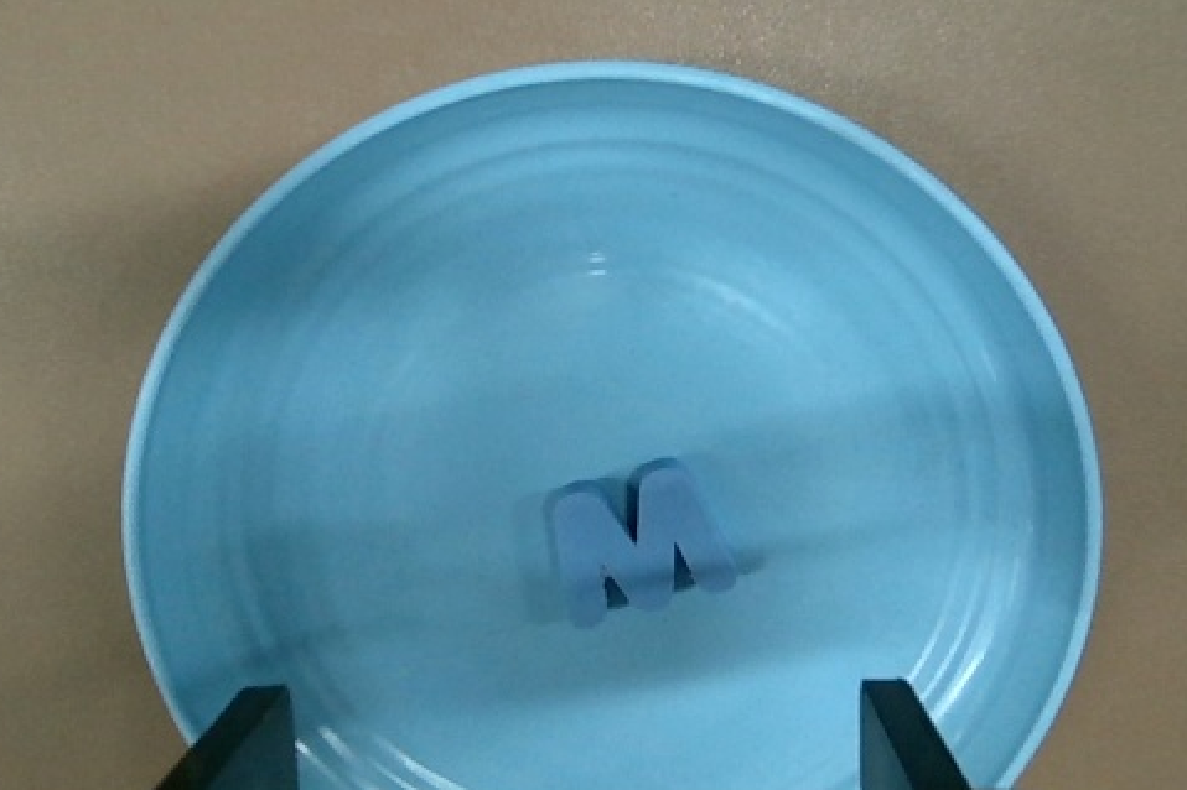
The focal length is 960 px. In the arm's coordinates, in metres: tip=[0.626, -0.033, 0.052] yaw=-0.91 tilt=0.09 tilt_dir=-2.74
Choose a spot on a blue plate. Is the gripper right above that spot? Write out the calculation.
Blue plate: at (586, 290)
Going straight down, the gripper lands at: (594, 583)
Offset right in the image ≈ -0.001 m
Offset up in the image ≈ 0.063 m
Image right, in the arm's axes = (cos(yaw), sin(yaw)) = (cos(-0.91), sin(-0.91)) = (0.614, -0.790)
Image up, in the arm's axes = (-sin(yaw), cos(yaw)) = (0.790, 0.614)
Move = offset right × image right + offset up × image up = -0.001 × (0.614, -0.790) + 0.063 × (0.790, 0.614) = (0.049, 0.039) m
New position = tip + move = (0.626, -0.033) + (0.049, 0.039) = (0.675, 0.006) m
Length of the move = √(0.049² + 0.039²) = 0.063 m
Lined up (within 0.02 m)? 0.063 ≥ 0.02, so no
